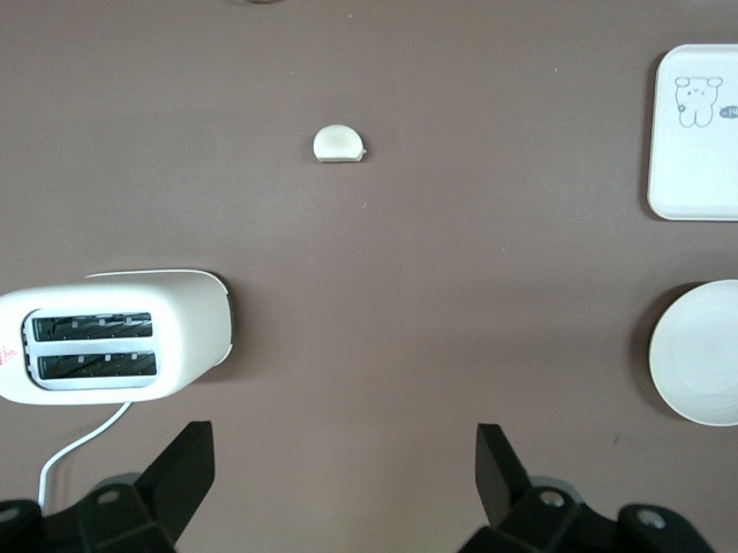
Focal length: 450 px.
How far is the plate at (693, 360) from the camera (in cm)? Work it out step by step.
Actual span ≈ 17.9 cm
Edge pixels: (693, 289), (693, 421)
Apparent span = 421 − 289 = 132 px
Depth = focal length × actual span / apparent span = 450 × 17.9 / 132 = 61.0 cm
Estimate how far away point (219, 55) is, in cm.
58.5
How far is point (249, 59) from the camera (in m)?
0.584
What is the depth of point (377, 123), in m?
0.589
